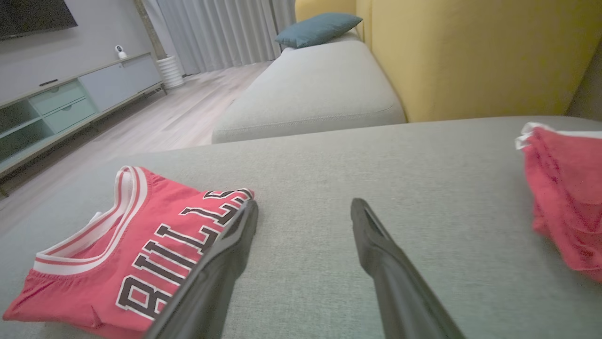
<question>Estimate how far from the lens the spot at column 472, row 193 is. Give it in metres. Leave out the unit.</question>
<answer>0.245</answer>
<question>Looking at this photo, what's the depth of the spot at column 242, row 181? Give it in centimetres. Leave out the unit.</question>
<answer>33.8</answer>
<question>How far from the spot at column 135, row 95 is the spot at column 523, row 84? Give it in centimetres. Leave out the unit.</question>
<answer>307.2</answer>
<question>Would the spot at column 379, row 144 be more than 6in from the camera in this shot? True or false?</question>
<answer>True</answer>
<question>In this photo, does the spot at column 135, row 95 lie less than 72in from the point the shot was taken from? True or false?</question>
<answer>False</answer>
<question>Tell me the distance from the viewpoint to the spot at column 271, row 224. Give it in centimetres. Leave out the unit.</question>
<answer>26.0</answer>
